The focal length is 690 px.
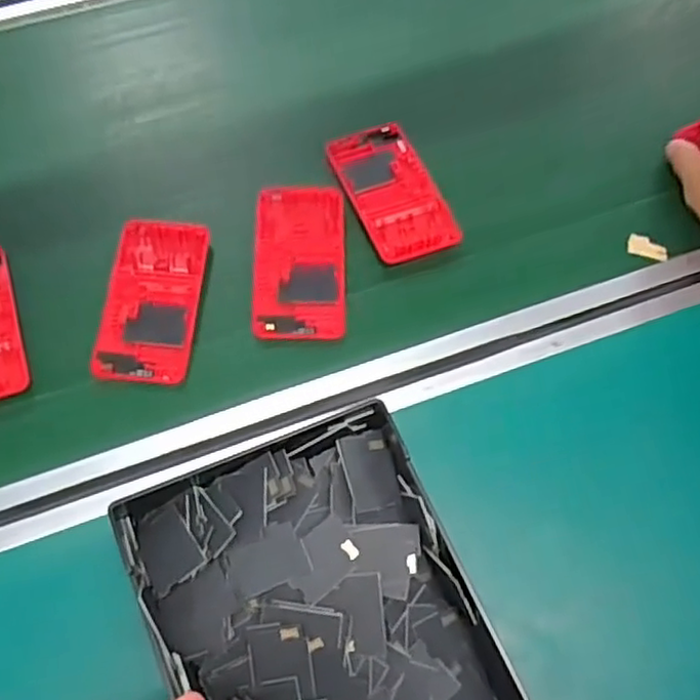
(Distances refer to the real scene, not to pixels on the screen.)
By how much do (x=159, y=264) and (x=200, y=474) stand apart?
0.590ft

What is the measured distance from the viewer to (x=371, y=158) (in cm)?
53.8

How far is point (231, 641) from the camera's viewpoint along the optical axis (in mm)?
338

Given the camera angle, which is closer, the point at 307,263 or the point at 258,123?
the point at 307,263

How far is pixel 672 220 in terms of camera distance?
1.724 ft

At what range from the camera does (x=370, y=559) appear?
1.182ft

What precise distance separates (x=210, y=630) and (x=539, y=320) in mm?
302

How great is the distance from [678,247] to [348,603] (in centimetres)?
35.2

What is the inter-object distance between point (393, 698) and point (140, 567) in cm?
14.7

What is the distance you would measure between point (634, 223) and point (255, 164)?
14.19 inches

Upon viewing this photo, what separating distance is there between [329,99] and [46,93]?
260 millimetres

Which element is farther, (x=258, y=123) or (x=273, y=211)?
(x=258, y=123)

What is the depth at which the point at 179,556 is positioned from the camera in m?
0.346

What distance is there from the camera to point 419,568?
36.5cm

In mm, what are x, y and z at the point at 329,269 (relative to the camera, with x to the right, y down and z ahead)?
(-15, -55, 489)

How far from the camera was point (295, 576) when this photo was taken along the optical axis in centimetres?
34.8

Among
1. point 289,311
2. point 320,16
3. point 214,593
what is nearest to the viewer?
point 214,593

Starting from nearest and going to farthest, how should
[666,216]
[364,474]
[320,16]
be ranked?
[364,474] → [666,216] → [320,16]

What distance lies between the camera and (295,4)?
0.673m

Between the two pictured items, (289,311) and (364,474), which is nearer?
(364,474)

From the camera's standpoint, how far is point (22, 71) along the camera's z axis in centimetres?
61.5

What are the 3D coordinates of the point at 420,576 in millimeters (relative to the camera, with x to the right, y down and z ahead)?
(38, 123, 365)

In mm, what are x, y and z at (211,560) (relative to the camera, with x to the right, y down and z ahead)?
(-72, 109, 346)
